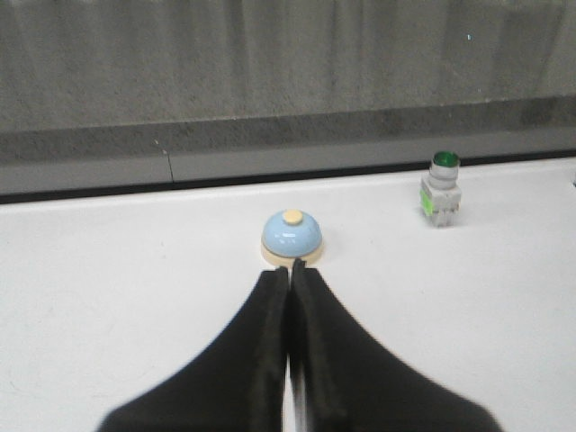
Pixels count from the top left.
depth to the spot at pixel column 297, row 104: 20.4 inches
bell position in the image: column 292, row 236
